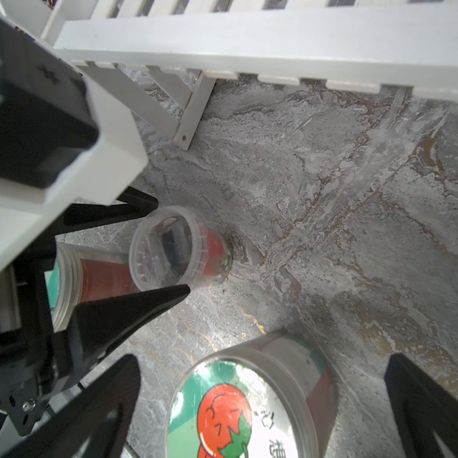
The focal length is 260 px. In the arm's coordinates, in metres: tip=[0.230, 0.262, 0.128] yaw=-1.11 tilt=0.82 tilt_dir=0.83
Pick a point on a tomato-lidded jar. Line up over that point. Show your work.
Tomato-lidded jar: pixel (248, 408)
Going straight down, the gripper lands at: (322, 336)
Offset right in the picture ≈ -0.025 m
Offset up in the picture ≈ -0.025 m
Picture right, in the arm's axes = (cos(yaw), sin(yaw)) = (cos(-1.11), sin(-1.11)) = (0.445, -0.896)
Picture up, in the arm's axes = (-sin(yaw), cos(yaw)) = (0.896, 0.445)
Move = offset right × picture right + offset up × picture up = -0.025 × (0.445, -0.896) + (-0.025) × (0.896, 0.445) = (-0.034, 0.011) m
Target = tip + move = (0.230, 0.262) + (-0.034, 0.011) = (0.196, 0.273) m
Length of the move = √((-0.034)² + 0.011²) = 0.036 m
Lined up before moving (within 0.02 m)? 0.036 ≥ 0.02, so no
